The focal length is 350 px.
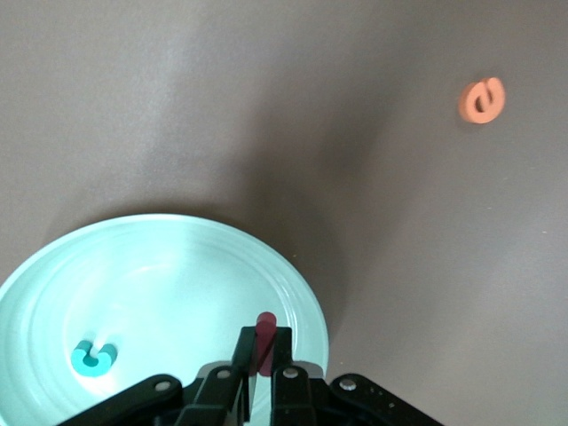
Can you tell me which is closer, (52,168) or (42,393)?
(52,168)

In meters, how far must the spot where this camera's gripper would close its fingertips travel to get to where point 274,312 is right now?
0.059

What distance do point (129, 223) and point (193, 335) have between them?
0.090m

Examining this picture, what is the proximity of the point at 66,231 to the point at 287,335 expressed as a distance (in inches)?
5.65

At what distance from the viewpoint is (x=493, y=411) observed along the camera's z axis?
0.955 ft

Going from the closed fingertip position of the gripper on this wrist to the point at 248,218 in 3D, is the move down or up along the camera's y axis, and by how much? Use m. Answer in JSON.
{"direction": "up", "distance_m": 0.061}

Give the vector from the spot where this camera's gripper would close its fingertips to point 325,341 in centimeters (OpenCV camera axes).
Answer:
(3.4, 1.5, 4.9)

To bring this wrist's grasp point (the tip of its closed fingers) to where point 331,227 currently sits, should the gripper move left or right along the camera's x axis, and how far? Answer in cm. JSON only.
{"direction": "right", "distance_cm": 3.9}

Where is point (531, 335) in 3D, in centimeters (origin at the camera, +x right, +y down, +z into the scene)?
(19.6, 9.5, 27.3)

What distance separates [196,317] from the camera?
0.722ft

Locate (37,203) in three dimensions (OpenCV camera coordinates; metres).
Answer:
(-0.140, -0.007, 0.191)

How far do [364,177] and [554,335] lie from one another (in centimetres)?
21.6

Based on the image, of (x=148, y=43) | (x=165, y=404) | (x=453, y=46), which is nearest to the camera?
(x=165, y=404)

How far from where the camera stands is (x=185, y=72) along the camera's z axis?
0.602 ft

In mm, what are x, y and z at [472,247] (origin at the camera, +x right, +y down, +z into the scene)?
(131, 21, 242)

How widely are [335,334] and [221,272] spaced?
0.317ft

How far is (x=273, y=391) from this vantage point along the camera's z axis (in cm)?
10.7

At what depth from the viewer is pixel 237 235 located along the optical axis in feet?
0.609

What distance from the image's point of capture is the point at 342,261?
0.754ft

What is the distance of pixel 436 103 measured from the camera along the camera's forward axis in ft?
0.683

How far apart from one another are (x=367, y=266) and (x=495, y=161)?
0.109 metres

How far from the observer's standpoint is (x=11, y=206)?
190 mm

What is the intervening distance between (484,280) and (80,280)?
27.1 centimetres

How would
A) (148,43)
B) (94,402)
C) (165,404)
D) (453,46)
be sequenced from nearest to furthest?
(165,404) → (148,43) → (453,46) → (94,402)

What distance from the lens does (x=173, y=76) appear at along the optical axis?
183 millimetres

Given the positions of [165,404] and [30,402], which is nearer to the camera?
[165,404]

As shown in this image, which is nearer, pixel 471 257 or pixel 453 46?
pixel 453 46
